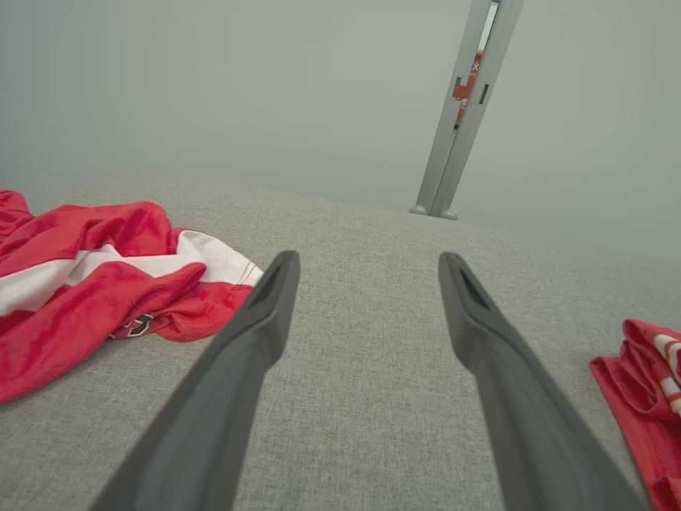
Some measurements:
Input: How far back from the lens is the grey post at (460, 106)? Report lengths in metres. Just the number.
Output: 0.627
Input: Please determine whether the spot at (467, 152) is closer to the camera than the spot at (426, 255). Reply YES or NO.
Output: NO
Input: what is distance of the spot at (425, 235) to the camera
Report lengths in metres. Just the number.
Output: 0.373
